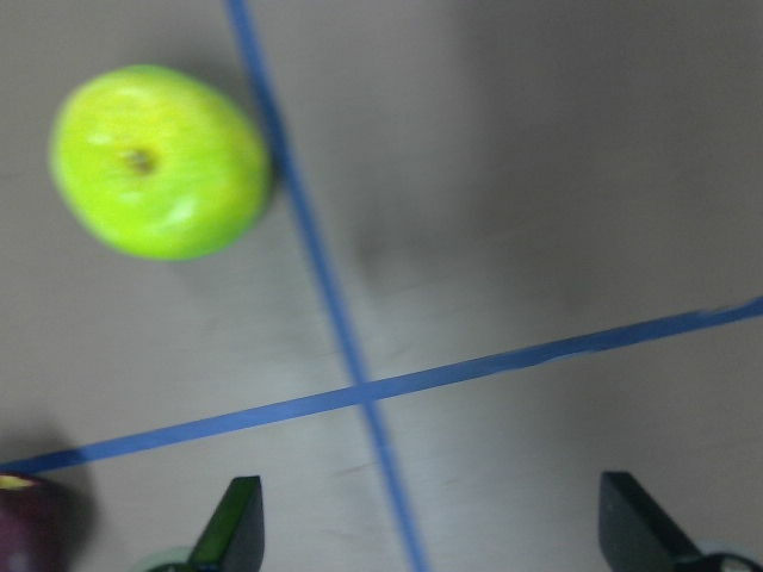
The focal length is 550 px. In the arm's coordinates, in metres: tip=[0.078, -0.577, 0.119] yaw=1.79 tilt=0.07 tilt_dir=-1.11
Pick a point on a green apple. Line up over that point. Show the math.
Green apple: at (160, 166)
Spot straight below the gripper: (427, 367)
Gap right in the image ≈ -0.104 m
Gap up in the image ≈ 0.099 m
Image right, in the arm's axes = (cos(yaw), sin(yaw)) = (cos(1.79), sin(1.79)) = (-0.217, 0.976)
Image up, in the arm's axes = (-sin(yaw), cos(yaw)) = (-0.976, -0.217)
Move = gap right × image right + gap up × image up = -0.104 × (-0.217, 0.976) + 0.099 × (-0.976, -0.217) = (-0.074, -0.123) m
Goal = tip + move = (0.078, -0.577) + (-0.074, -0.123) = (0.004, -0.700) m
Distance to move = √((-0.074)² + (-0.123)²) = 0.144 m
Lined up before moving (within 0.02 m)? 0.144 ≥ 0.02, so no
